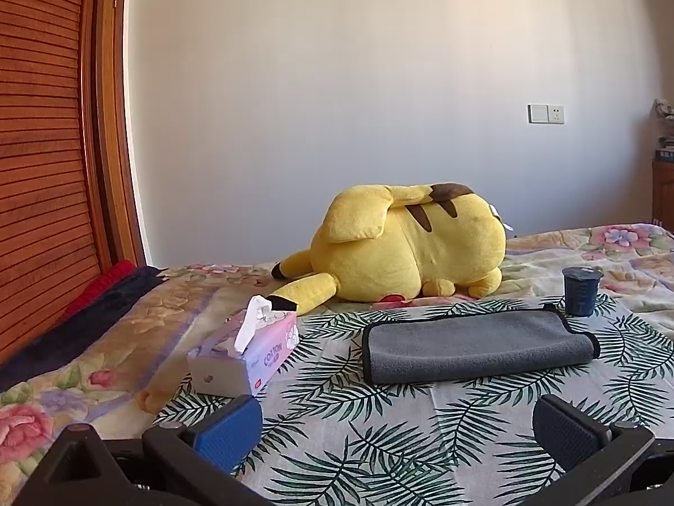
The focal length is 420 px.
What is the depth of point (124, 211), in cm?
158.2
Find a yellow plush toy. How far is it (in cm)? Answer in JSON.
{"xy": [408, 251], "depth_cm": 79.1}
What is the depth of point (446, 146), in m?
1.71
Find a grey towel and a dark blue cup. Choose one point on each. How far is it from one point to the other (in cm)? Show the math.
Grey towel: at (476, 348), depth ≈ 53.5 cm
Dark blue cup: at (581, 291), depth ≈ 61.8 cm
Offset in the image plane ≈ 20.0 cm
Depth offset = 61.8 - 53.5 = 8.3 cm
Distance = sqrt(offset in the image plane^2 + depth offset^2) = sqrt(20.0^2 + 8.3^2) = 21.7 cm
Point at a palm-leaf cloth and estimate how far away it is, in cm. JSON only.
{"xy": [385, 447], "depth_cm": 37.8}
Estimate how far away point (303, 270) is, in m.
0.93
